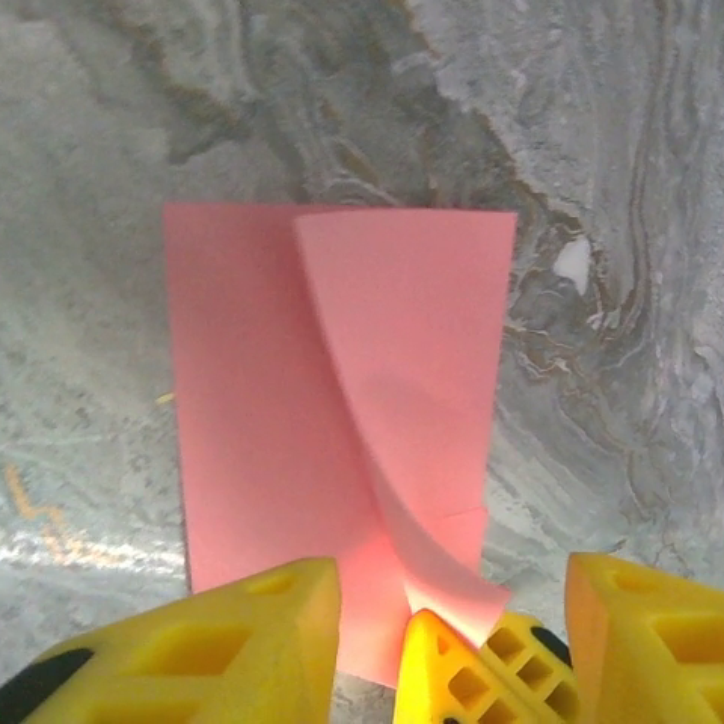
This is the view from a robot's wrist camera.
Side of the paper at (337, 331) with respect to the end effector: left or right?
left
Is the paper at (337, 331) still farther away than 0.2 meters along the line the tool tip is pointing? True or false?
False
